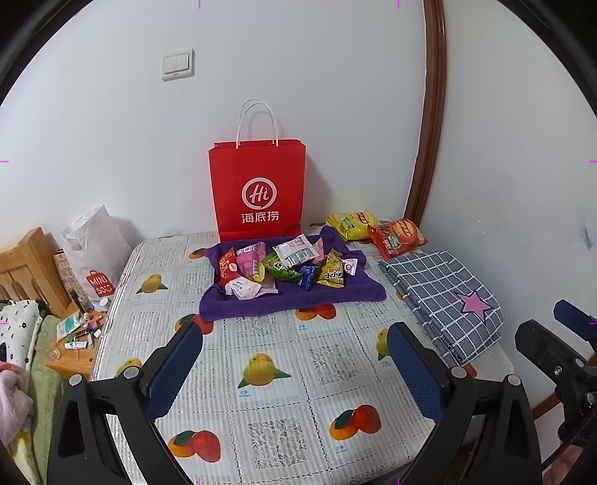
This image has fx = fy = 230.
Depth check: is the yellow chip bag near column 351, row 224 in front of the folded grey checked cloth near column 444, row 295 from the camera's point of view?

No

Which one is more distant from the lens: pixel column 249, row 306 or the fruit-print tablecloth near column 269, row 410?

Pixel column 249, row 306, I'd say.

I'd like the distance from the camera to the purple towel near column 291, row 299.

About 0.442 m.

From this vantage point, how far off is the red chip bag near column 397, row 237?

Somewhere near 0.622 m.

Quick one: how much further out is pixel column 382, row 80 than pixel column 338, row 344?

Roughly 0.114 m farther from the camera.

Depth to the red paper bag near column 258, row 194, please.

Maybe 0.537 m.

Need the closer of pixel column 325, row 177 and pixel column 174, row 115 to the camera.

I'd say pixel column 174, row 115.

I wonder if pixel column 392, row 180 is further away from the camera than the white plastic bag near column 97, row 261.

Yes

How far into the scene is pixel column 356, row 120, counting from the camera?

Looks like 0.585 m.

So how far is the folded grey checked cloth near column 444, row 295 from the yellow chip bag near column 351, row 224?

I'd say 0.337 m.

